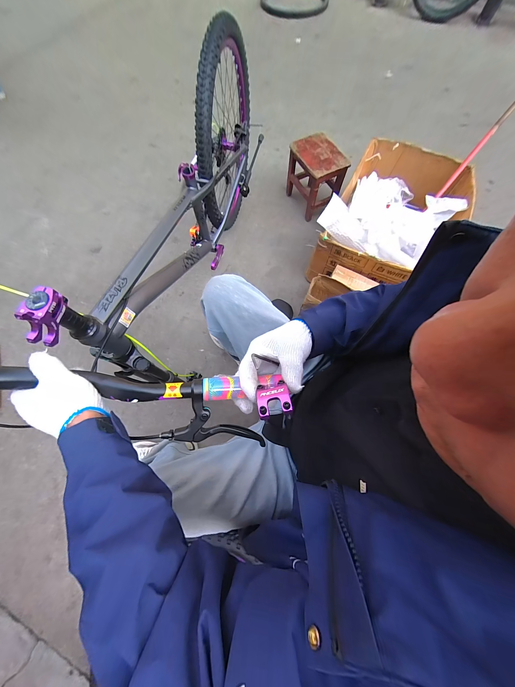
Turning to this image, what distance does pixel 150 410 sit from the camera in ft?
3.084

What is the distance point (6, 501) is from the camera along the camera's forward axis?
0.817 metres

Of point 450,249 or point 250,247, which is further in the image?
point 250,247

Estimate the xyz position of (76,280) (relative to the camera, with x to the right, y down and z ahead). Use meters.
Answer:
(-0.885, -0.307, 1.130)

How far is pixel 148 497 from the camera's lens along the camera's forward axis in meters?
0.260

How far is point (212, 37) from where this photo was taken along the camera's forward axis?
65.1cm

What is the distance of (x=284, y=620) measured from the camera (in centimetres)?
17.7

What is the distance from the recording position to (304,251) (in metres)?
1.142

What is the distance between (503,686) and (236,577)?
0.191m

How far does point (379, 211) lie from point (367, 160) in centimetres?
28.2

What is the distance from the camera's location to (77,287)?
3.681 ft

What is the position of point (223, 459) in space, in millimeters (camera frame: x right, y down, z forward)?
(-71, 241, 481)

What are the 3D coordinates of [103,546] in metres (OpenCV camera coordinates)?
(-0.145, 0.191, 0.218)

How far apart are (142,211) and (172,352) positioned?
82.4 cm

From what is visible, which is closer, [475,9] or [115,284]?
[115,284]

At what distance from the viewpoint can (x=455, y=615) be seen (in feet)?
0.426

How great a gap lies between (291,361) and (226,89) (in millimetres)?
1038

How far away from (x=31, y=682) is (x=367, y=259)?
5.518ft

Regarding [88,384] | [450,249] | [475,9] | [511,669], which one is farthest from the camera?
[475,9]

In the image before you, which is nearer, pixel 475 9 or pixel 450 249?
pixel 450 249

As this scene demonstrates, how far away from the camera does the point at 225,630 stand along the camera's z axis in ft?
0.624

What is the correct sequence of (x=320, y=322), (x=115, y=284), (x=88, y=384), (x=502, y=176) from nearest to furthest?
(x=88, y=384)
(x=320, y=322)
(x=115, y=284)
(x=502, y=176)

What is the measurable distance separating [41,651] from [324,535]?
1159 millimetres
